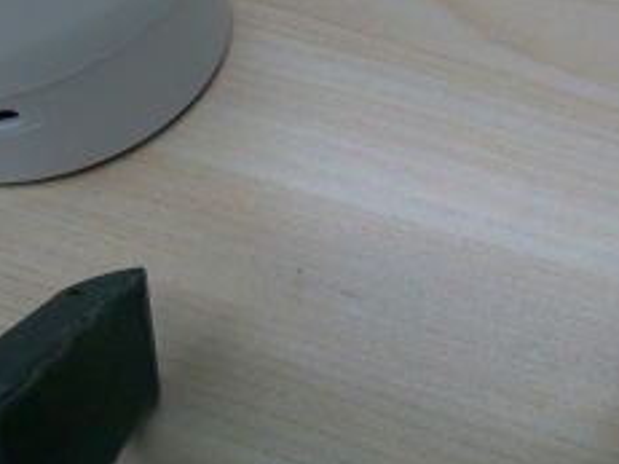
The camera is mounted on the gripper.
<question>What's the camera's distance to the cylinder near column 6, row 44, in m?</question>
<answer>0.097</answer>
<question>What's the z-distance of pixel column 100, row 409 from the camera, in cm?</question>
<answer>7.2</answer>
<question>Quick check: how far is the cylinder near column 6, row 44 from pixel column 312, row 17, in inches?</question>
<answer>2.8</answer>
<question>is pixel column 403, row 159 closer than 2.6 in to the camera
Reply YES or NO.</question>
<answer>NO</answer>
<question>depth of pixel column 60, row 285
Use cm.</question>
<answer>11.3</answer>
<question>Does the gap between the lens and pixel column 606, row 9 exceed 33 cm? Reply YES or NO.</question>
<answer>NO</answer>
